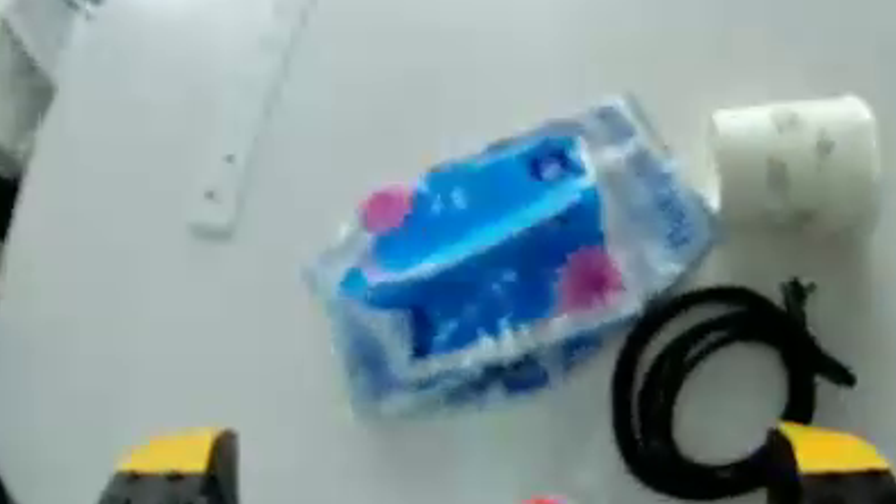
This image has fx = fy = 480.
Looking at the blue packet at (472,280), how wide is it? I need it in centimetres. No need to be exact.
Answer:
Maybe 12 cm.
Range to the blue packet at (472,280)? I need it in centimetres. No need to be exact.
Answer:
I'd say 22 cm.
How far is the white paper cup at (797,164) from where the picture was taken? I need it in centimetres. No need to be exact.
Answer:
Approximately 19 cm.
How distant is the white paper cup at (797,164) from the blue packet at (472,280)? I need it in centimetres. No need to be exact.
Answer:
Estimated: 16 cm.
